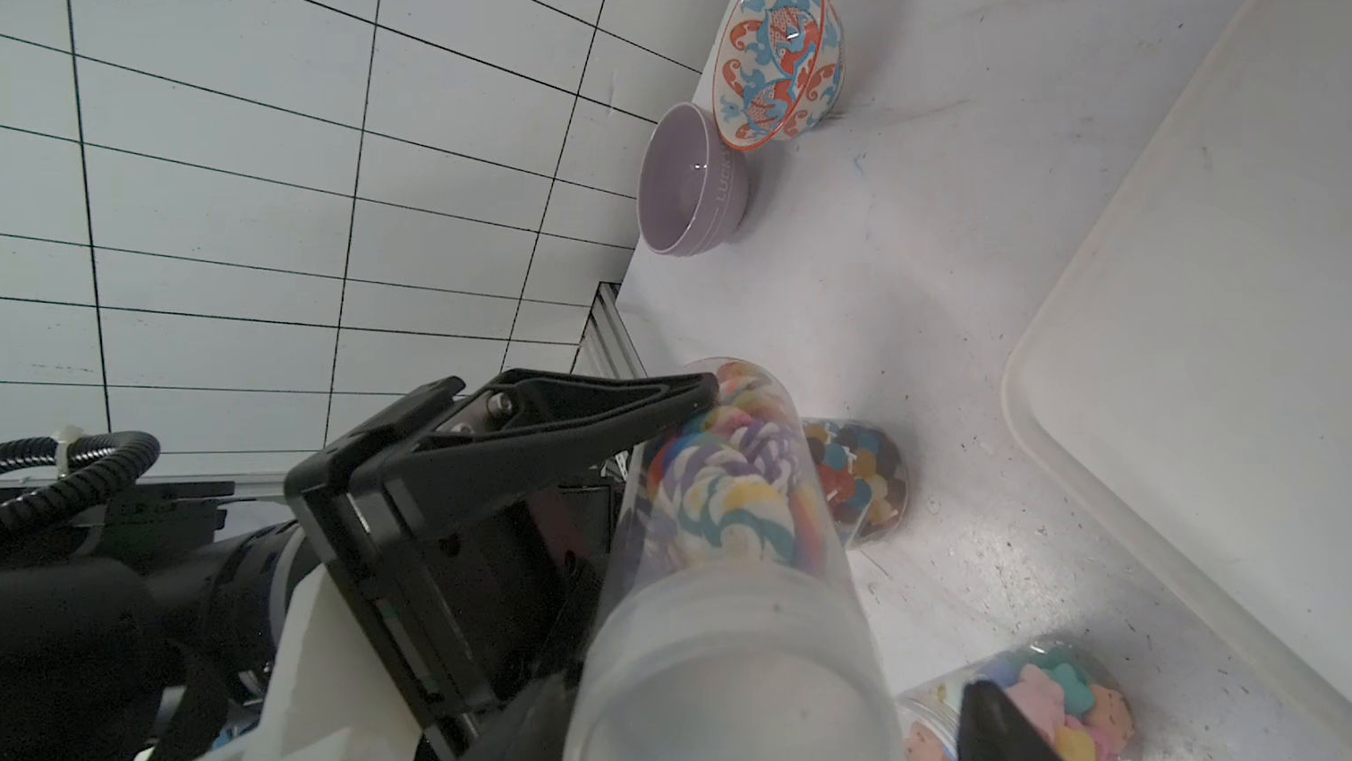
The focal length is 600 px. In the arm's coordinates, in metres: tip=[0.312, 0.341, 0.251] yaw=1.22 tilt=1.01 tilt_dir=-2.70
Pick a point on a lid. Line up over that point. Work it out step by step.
Lid: at (724, 727)
Where the gripper would land: (788, 705)
Offset right in the image ≈ -0.005 m
Offset up in the image ≈ -0.003 m
Image right, in the arm's axes = (cos(yaw), sin(yaw)) = (cos(1.22), sin(1.22)) = (0.344, 0.939)
Image up, in the arm's axes = (-sin(yaw), cos(yaw)) = (-0.939, 0.344)
Move = offset right × image right + offset up × image up = -0.005 × (0.344, 0.939) + (-0.003) × (-0.939, 0.344) = (0.001, -0.006) m
Goal = tip + move = (0.312, 0.341) + (0.001, -0.006) = (0.313, 0.335) m
Distance to move = √(0.001² + (-0.006)²) = 0.006 m
Already lined up (within 0.02 m)? 0.006 < 0.02, so yes
